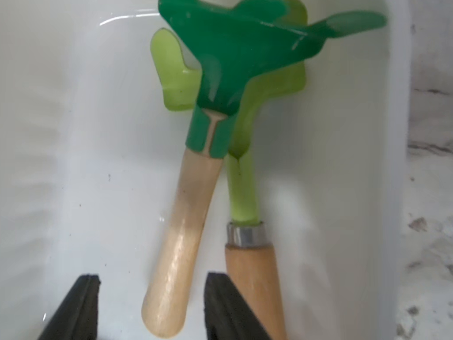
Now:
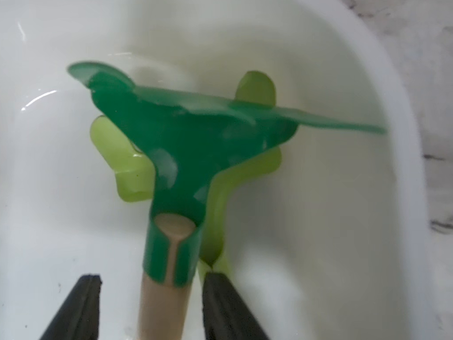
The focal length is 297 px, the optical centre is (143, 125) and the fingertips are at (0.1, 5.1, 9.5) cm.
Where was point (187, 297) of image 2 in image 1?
[216, 171]
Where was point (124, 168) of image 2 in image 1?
[172, 84]
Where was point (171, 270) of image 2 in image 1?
[208, 144]
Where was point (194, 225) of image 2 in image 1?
[229, 115]
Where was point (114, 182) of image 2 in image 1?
[162, 97]
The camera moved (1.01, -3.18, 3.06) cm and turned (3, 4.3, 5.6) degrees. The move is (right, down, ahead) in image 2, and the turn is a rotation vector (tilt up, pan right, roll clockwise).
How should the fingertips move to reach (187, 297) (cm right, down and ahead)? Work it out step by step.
In image 1: (216, 171)
Lens distortion: small
Corrected for the turn = (216, 171) rotated by (-3, -4.3, -5.6) degrees = (198, 180)
Shift in y = 180 - 297 = -117 px
Pixels from centre = 180 - 125 = 55 px
Depth = (focal length * move down - pixels from centre * move ahead) / shift = (297 * (-3.18) - 55 * 3.06) / (-117) = (-944.46 - 168.3) / (-117) = -1112.76 / (-117) = 9.5 cm
Right of the camera: about 1.4 cm
Down from the camera: about 5.1 cm
Offset = (right, down, depth) - fingertips = (1.4, 5.1, 9.5) - (0.1, 5.1, 9.5) = (1.3, 0.0, 0.0) cm
Would closing now pinch that exact spot? yes
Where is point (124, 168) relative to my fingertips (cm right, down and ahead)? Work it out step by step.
In image 1: (172, 84)
Lens distortion: small, but non-square pixels can throw off triangulation
Depth by eye: about 12.7 cm
Right of the camera = (x - centre x) * depth / focal length = (124 - 143) * 12.7 / 297 = -0.8 cm
Down from the camera = (y - centre y) * depth / focal length = (168 - 125) * 12.7 / 297 = 1.8 cm
Offset = (right, down, depth) - fingertips = (-0.8, 1.8, 12.7) - (0.1, 5.1, 9.5) = (-0.9, -3.3, 3.2) cm
Would closing now pinch that exact spot? no
